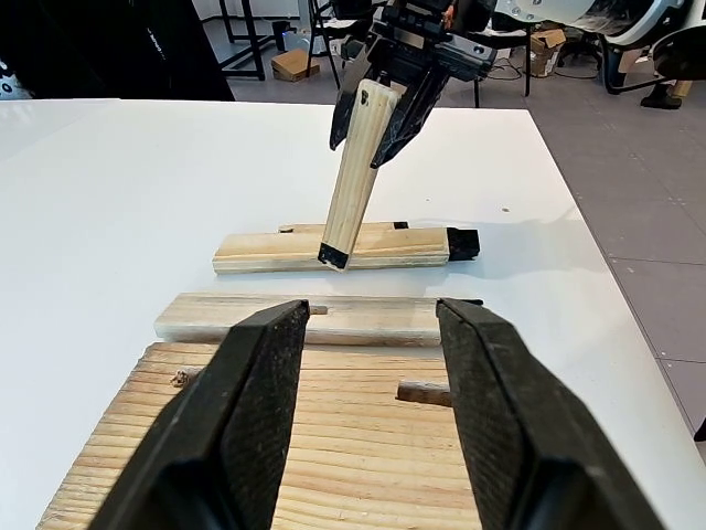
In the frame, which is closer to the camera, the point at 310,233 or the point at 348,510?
the point at 348,510

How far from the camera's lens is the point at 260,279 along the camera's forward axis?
29.9cm

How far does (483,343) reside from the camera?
0.226 feet

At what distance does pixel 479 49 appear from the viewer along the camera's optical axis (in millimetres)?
201

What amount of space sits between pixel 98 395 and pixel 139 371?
36 millimetres

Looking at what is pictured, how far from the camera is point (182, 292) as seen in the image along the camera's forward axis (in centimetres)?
29.1

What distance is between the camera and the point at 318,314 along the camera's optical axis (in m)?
0.253

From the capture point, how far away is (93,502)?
164 mm

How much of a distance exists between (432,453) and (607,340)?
0.540ft

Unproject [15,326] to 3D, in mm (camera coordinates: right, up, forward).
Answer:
(-283, -32, 269)

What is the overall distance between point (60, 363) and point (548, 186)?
50.5cm

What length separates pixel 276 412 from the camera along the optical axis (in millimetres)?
74

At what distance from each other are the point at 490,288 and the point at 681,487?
0.165m

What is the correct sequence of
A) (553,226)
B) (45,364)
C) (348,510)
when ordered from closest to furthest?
1. (348,510)
2. (45,364)
3. (553,226)

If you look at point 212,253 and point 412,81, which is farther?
point 212,253

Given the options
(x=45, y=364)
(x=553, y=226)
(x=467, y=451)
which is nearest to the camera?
(x=467, y=451)

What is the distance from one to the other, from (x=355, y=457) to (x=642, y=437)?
0.561 feet

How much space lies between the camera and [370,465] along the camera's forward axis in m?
0.175

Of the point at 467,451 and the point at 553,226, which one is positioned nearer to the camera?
the point at 467,451

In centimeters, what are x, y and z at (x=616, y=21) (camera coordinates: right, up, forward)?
(19.2, 20.1, 24.8)

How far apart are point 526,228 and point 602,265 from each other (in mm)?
76

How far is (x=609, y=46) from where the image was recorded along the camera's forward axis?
28.0 cm

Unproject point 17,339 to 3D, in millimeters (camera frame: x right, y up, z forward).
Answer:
(-272, -41, 260)
